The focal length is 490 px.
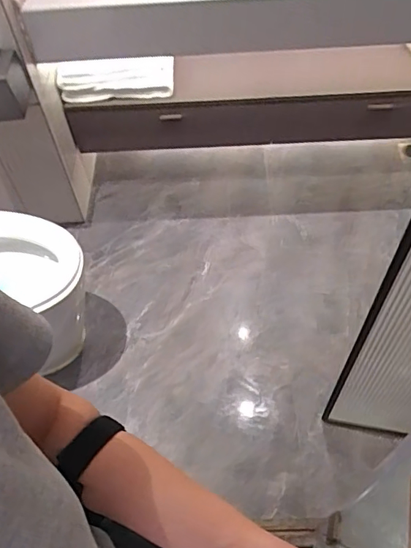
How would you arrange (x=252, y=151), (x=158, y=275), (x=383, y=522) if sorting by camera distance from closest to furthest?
1. (x=383, y=522)
2. (x=158, y=275)
3. (x=252, y=151)

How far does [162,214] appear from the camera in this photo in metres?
2.10

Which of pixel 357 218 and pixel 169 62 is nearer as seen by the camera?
pixel 169 62

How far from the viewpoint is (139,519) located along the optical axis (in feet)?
1.24

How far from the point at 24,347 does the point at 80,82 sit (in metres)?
1.72

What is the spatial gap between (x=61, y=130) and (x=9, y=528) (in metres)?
1.85

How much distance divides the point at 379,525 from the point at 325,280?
830 mm

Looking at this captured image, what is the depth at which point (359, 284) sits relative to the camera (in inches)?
69.01

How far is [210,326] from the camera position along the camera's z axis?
1.68 metres

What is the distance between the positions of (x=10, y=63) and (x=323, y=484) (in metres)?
1.49

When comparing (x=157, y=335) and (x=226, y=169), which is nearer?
(x=157, y=335)

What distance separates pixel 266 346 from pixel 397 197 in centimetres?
91.4

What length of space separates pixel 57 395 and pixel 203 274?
1.46 meters

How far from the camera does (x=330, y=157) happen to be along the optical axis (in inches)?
81.43

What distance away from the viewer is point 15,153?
170.6cm

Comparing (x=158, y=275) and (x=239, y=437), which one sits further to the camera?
(x=158, y=275)

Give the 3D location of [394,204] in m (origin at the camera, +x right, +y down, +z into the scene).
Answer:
(0.792, -0.287, 2.081)

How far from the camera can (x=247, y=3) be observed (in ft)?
4.61

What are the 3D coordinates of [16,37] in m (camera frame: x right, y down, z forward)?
(-0.532, -0.659, 1.450)

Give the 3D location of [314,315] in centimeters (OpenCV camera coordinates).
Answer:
(39.4, 15.4, 175.7)

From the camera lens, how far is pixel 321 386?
1492 millimetres

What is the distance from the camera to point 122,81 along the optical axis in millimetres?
1799

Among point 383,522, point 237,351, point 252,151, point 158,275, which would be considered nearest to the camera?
point 383,522
